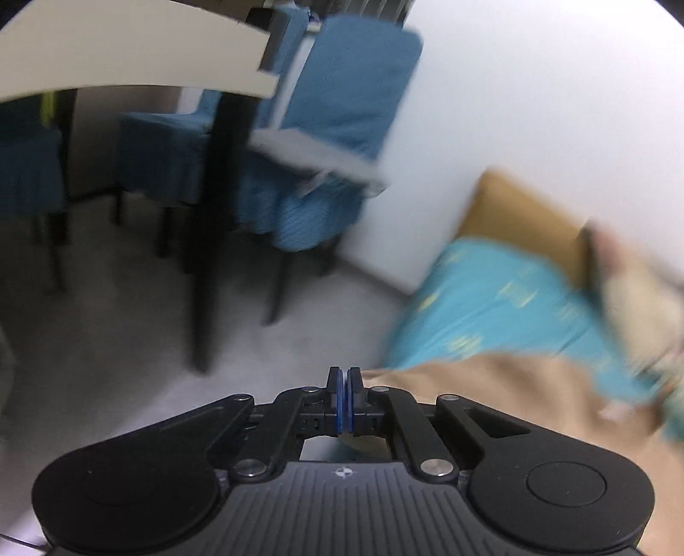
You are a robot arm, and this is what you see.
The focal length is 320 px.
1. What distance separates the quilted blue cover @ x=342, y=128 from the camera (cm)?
88.5 cm
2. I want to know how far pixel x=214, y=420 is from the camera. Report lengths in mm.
76 mm
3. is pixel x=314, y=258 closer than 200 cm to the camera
Yes
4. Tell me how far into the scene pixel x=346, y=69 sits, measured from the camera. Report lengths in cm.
80.2 cm
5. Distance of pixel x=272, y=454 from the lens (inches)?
2.5 in
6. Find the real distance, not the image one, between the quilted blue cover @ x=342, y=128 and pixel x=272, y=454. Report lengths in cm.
99.4 cm
